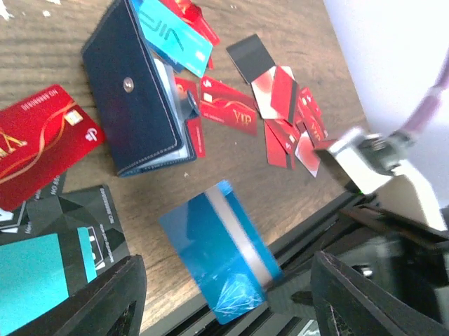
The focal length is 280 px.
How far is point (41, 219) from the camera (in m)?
0.178
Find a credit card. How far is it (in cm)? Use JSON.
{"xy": [233, 267], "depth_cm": 17.8}
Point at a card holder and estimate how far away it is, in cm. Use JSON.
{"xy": [142, 117], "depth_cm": 17.9}
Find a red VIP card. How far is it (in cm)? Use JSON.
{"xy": [47, 133], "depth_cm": 19.3}
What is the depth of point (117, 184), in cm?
21.7
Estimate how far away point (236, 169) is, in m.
0.308
